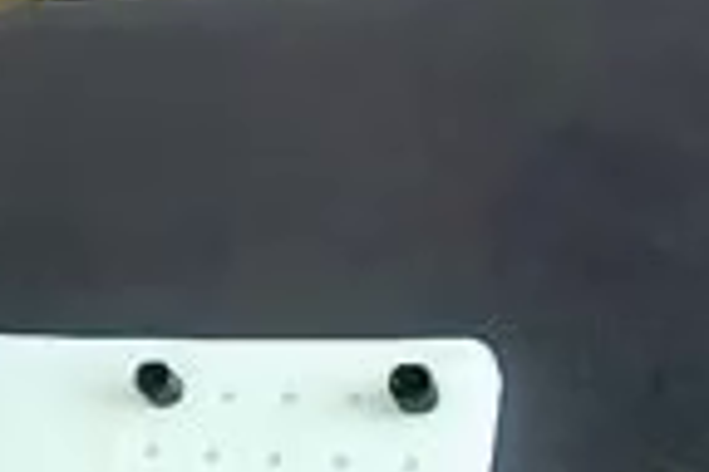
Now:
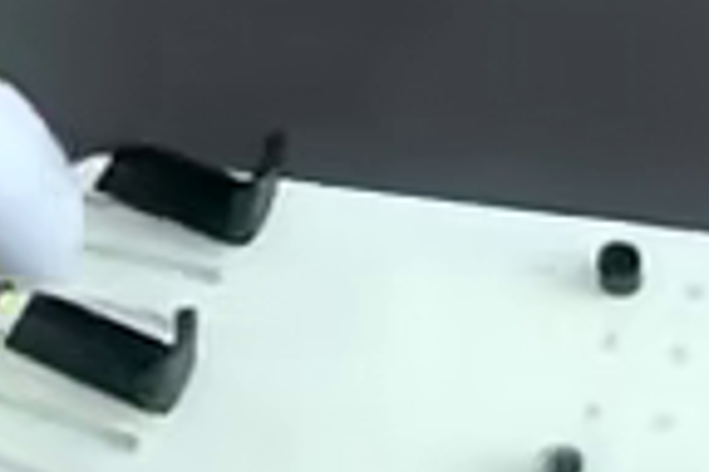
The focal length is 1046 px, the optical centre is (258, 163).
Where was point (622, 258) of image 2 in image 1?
[166, 373]
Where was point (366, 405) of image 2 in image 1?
out of view
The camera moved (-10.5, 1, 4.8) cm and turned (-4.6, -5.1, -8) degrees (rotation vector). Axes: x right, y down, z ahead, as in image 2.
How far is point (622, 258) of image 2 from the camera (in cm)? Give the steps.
Same point in image 1: (166, 373)
Lens distortion: too large to triangulate
Estimated depth ≈ 27.0 cm
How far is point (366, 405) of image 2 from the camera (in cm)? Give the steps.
Same point in image 1: out of view, so can't triangulate
Estimated depth ≈ 27.8 cm
